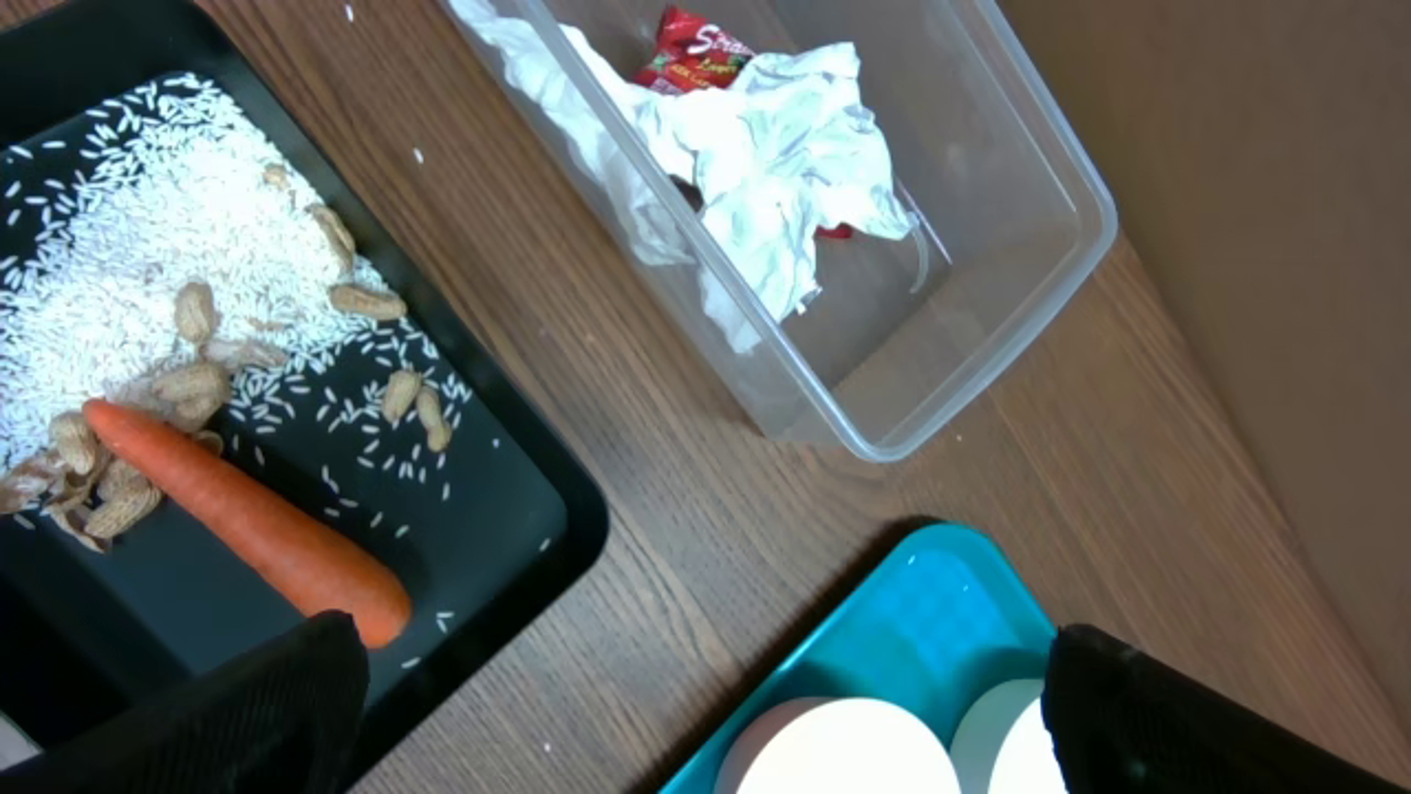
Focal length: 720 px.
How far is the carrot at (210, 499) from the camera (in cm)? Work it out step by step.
Actual size ≈ 13.6 cm
Edge pixels: (85, 416), (402, 627)
Size in pixels = √((402 - 85)² + (627 - 416)²) = 381 px
Depth = focal length · actual size / size in pixels = 720 · 13.6 / 381 = 25.7 cm
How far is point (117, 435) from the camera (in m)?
0.255
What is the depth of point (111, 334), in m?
0.266
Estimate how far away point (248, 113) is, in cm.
29.1
